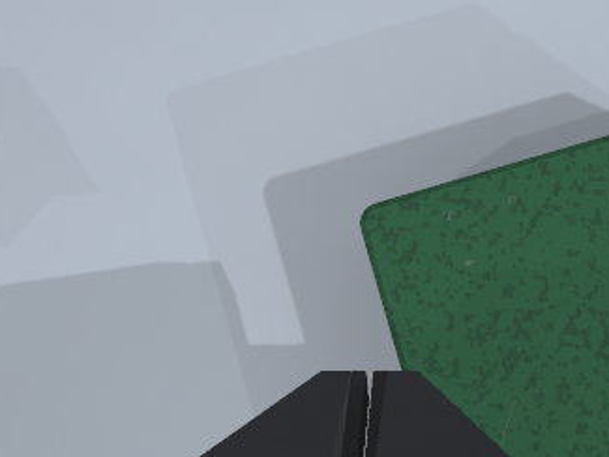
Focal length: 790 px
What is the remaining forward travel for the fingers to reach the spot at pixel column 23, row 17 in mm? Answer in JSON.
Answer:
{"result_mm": 90}
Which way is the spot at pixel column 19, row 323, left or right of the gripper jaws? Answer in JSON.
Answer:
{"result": "left"}
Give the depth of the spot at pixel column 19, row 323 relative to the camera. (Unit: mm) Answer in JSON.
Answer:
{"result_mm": 162}
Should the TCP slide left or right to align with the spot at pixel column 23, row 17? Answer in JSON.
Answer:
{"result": "left"}
